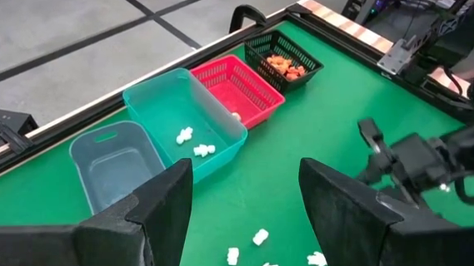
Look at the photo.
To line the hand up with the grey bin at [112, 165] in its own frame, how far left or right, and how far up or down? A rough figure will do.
18 centimetres left and 15 centimetres down.
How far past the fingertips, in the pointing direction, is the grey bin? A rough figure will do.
27 centimetres.
